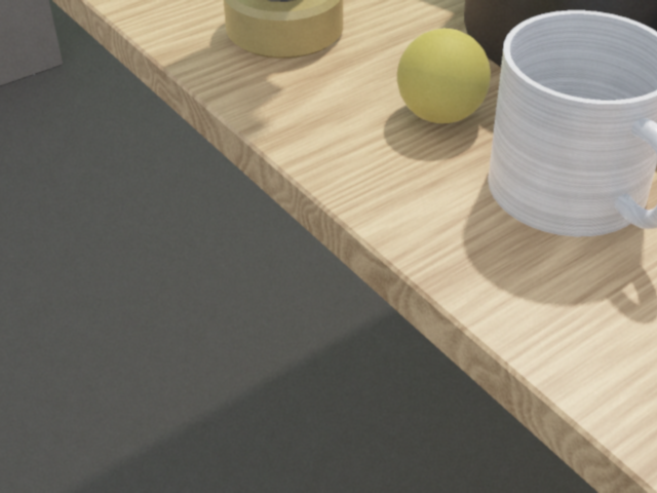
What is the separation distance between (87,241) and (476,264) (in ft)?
4.32

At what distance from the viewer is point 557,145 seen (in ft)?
1.65

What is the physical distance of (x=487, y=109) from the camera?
62.8 centimetres

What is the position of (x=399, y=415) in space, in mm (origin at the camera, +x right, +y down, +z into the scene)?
(104, 246, 1452)

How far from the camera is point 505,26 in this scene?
2.106 feet

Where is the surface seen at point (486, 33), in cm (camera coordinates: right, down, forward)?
(10.5, -14.2, 66.4)

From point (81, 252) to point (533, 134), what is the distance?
132.5 centimetres

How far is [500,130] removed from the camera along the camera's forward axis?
53.5 cm

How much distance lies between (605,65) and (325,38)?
0.20m

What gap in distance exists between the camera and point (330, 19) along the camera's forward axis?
666mm

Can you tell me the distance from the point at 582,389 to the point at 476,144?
19.3cm

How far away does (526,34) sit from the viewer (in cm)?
54.1

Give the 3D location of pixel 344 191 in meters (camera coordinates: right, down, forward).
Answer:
(0.009, -0.031, 0.568)

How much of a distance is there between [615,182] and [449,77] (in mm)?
120

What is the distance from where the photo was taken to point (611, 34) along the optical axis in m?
0.55

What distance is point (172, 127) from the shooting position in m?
1.99

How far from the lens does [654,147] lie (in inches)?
18.91

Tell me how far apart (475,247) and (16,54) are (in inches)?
69.17
